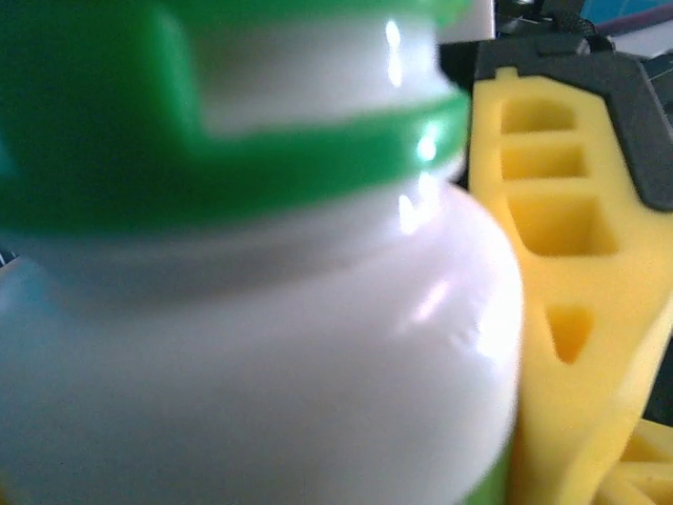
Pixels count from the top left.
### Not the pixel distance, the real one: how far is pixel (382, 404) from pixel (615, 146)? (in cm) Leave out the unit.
5

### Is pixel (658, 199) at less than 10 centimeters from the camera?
yes

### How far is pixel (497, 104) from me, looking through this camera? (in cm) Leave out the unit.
7

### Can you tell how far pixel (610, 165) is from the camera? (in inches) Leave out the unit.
2

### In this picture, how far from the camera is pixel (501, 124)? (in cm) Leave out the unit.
7

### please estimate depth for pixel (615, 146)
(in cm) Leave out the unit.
5

